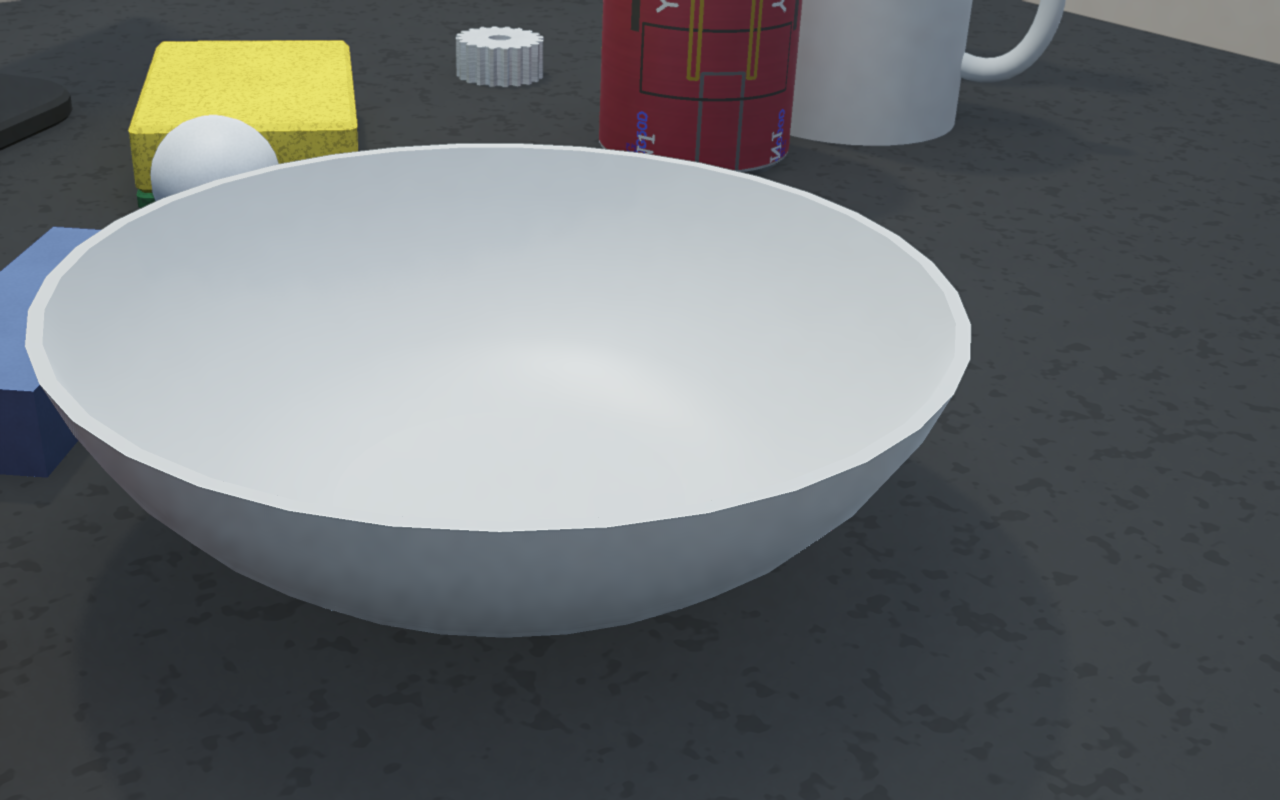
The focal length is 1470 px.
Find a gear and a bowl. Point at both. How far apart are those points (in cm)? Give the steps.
Gear: at (499, 56), depth: about 64.1 cm
Bowl: at (498, 377), depth: about 38.0 cm
Gap across the image: about 14.6 cm
Depth gap = 64.1 - 38.0 = 26.1 cm
Total distance = sqrt(gap across the image^2 + depth gap^2) = sqrt(14.6^2 + 26.1^2) = 29.9 cm
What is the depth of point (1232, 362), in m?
0.424
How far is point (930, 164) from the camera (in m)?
0.574
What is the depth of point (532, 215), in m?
0.394
